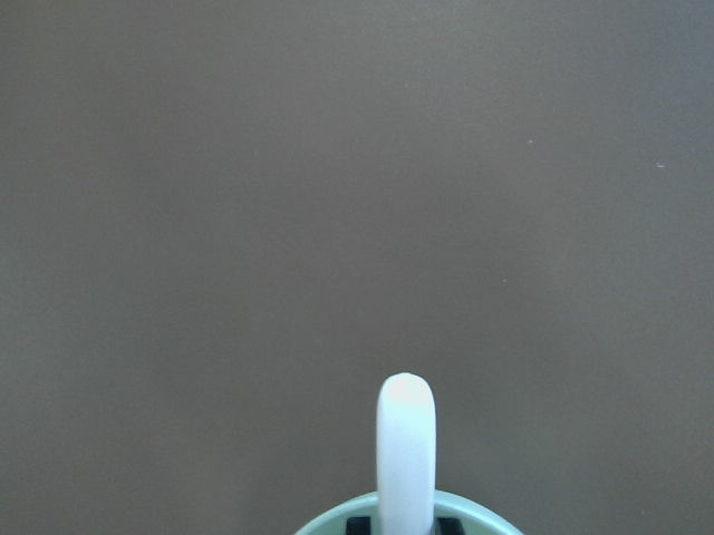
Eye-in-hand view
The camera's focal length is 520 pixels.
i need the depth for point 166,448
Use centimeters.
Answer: 28.0 centimeters
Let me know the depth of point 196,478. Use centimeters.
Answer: 27.4 centimeters
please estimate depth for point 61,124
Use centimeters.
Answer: 30.9 centimeters
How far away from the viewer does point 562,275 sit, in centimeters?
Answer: 23.5 centimeters
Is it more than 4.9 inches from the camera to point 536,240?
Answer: yes
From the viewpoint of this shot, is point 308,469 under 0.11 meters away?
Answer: no
